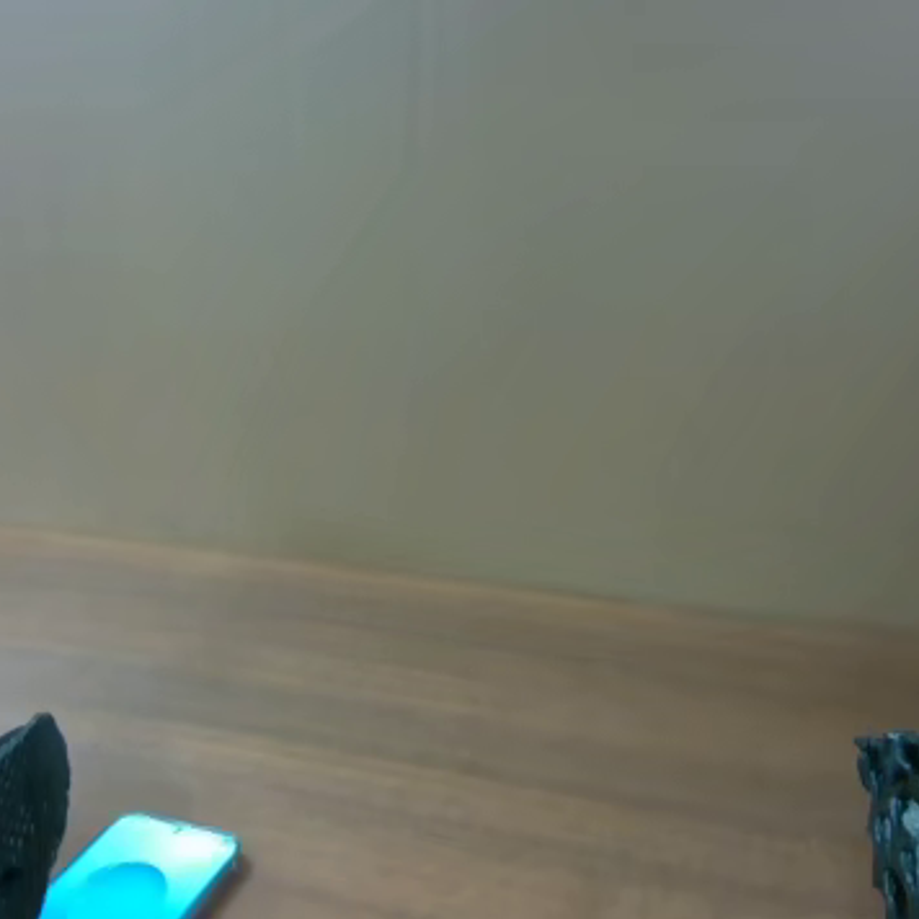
If I wanted my jaws lined up with the phone, how far would I slide sideways? -> left 0.143 m
Ignoring left-right and up-down, how far ahead of the fingers along the gripper's axis is the phone? -> 0.180 m
Gripper vs the phone in the camera picture: move up or move down to point straight at it? -> down
